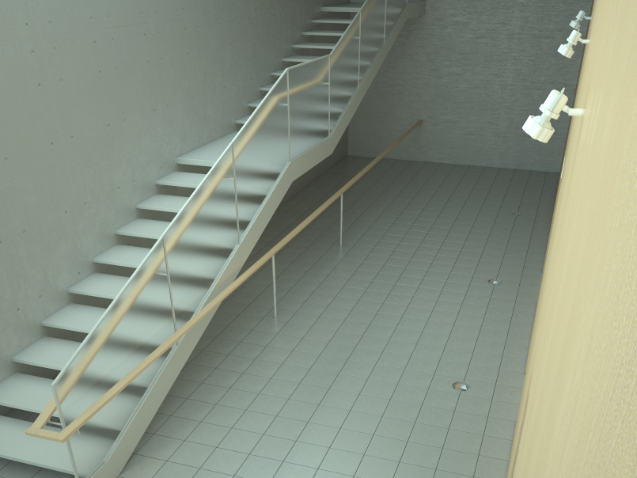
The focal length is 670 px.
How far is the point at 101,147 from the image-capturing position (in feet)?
25.1

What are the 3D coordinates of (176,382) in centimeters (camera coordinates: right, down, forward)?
(-149, 147, 688)

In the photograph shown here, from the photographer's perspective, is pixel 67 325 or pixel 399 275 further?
pixel 399 275

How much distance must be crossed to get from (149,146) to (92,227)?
142 centimetres

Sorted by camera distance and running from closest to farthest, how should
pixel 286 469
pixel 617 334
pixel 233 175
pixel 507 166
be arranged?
pixel 617 334 < pixel 286 469 < pixel 233 175 < pixel 507 166

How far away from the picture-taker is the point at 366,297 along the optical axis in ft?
29.2

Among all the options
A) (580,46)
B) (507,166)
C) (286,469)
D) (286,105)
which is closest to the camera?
(286,469)

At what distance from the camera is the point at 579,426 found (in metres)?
0.55

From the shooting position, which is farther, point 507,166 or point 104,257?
point 507,166

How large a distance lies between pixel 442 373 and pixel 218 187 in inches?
117

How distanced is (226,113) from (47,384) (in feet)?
17.5

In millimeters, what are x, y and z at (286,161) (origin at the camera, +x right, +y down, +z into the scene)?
(-386, -883, 8548)

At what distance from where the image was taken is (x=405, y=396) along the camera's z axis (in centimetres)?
662

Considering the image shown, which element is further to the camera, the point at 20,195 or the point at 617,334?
the point at 20,195

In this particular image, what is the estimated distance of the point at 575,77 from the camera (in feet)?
47.3

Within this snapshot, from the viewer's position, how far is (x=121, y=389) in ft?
17.0

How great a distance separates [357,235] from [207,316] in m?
4.82

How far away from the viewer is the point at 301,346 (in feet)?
25.1

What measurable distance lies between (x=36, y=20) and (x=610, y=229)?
22.7 ft

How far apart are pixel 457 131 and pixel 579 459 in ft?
50.6

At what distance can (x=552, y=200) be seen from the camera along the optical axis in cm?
1307

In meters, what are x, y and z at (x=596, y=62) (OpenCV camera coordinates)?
(0.91, -0.56, 2.42)

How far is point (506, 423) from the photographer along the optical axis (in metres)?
6.15
